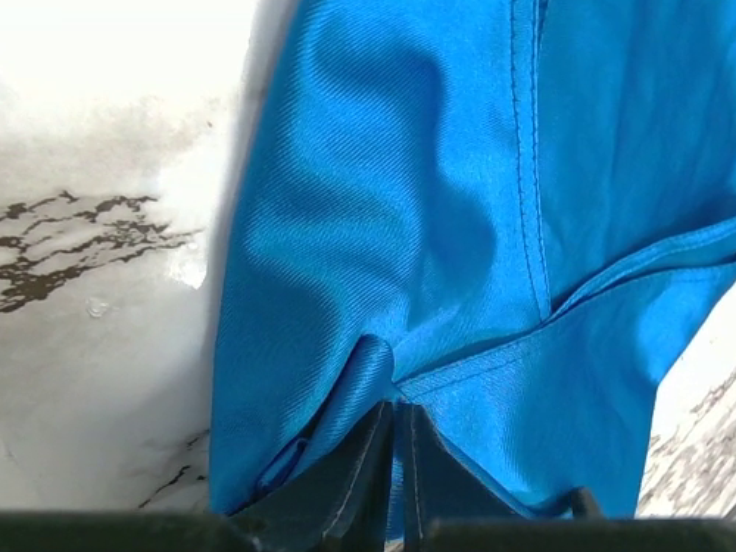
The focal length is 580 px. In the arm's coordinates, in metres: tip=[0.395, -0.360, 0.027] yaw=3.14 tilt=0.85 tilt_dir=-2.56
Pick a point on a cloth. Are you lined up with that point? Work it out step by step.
Cloth: pixel (505, 196)
Where the gripper would land, going straight down: (376, 405)
Offset right in the picture ~ 0.046 m
Offset up in the picture ~ 0.049 m
Picture right, in the arm's axes = (cos(yaw), sin(yaw)) = (cos(3.14), sin(3.14)) = (-1.000, 0.002)
Picture up, in the arm's axes = (-sin(yaw), cos(yaw)) = (-0.002, -1.000)
Move = offset right * picture right + offset up * picture up = 0.046 * (-1.000, 0.002) + 0.049 * (-0.002, -1.000) = (-0.046, -0.049) m
New position = tip + move = (0.395, -0.360) + (-0.046, -0.049) = (0.349, -0.409) m
Distance to move = sqrt((-0.046)**2 + (-0.049)**2) = 0.067 m
Lined up (within 0.02 m)? 0.067 >= 0.02, so no
